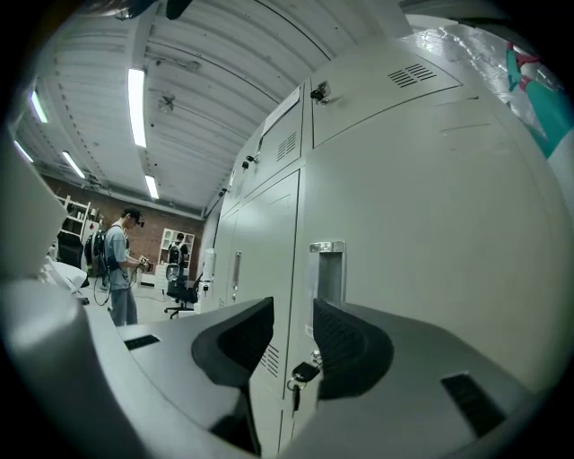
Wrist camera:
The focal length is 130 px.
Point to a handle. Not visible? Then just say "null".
(327,268)
